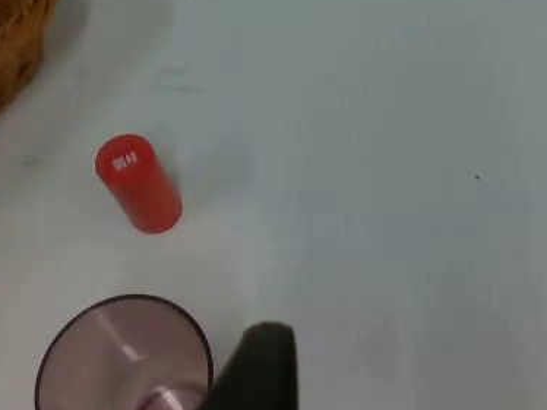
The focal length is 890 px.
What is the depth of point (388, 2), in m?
0.552
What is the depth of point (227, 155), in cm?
50.5
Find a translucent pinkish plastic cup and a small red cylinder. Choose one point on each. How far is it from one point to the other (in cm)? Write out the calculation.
Translucent pinkish plastic cup: at (125, 385), depth ≈ 42.0 cm
Small red cylinder: at (139, 183), depth ≈ 43.6 cm
Gap across the image ≈ 9.4 cm
Depth gap = 43.6 - 42.0 = 1.6 cm
Total distance = √(gap across the image² + depth gap²) = √(9.4² + 1.6²) = 9.5 cm
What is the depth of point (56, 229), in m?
0.489
